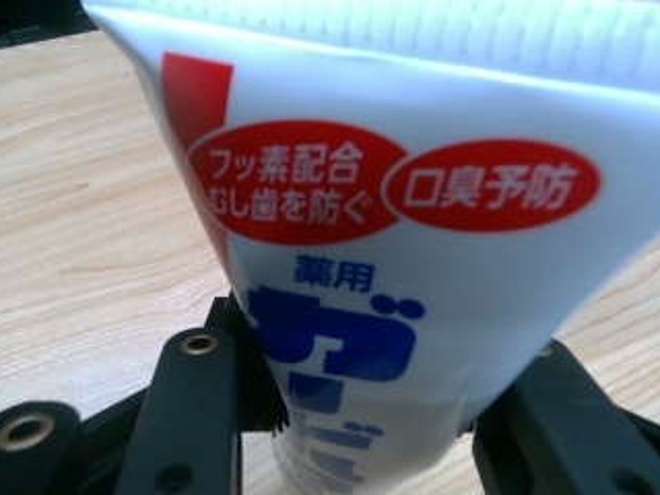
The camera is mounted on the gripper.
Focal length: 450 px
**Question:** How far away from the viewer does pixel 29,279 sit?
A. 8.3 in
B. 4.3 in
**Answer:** A

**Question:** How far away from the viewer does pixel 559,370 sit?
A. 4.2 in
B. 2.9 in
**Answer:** B

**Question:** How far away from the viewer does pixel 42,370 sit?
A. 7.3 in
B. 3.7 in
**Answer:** A

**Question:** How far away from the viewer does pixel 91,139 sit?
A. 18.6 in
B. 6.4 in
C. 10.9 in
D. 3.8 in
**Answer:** C

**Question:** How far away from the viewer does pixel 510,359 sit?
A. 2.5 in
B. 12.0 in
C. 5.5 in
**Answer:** A

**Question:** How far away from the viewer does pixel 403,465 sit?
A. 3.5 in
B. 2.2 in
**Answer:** A

